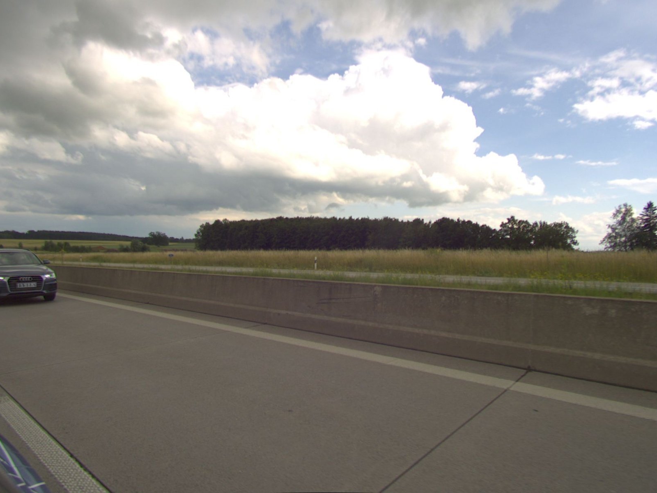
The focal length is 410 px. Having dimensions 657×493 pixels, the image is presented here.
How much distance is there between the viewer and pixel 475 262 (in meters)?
28.0

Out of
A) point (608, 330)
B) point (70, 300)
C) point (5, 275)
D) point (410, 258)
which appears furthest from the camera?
point (410, 258)

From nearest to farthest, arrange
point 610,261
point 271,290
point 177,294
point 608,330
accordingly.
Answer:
point 608,330, point 271,290, point 177,294, point 610,261

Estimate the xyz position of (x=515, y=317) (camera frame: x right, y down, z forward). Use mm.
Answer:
(2336, 867, 5133)

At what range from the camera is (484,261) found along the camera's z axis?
28.2m

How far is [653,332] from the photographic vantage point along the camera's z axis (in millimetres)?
4263

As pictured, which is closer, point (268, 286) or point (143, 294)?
point (268, 286)

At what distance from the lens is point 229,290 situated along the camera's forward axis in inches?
359

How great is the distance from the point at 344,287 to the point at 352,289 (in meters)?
0.16

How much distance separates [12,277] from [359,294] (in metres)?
13.8

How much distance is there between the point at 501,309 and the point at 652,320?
60.2 inches

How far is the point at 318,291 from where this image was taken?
24.2 feet

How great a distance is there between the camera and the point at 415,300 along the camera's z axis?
20.0 feet

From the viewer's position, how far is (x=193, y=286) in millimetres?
10110

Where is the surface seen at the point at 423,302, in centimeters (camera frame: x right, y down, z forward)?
(140, 80, 602)

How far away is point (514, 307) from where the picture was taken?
5.21 metres

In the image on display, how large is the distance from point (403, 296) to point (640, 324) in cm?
288

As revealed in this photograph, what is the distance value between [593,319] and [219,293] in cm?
726

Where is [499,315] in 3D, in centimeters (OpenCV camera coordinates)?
(220, 86, 528)

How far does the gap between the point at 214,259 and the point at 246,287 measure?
4007 cm

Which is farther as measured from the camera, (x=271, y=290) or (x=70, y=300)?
(x=70, y=300)

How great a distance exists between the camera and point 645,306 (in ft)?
14.3

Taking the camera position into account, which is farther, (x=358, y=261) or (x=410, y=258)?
(x=358, y=261)
